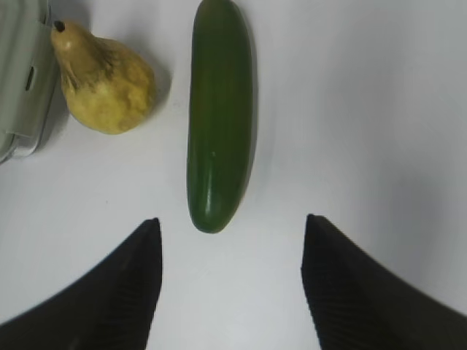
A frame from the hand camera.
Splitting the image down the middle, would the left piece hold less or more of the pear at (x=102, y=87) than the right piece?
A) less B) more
B
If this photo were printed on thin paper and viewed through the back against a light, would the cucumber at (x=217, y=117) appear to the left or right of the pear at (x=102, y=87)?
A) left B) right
A
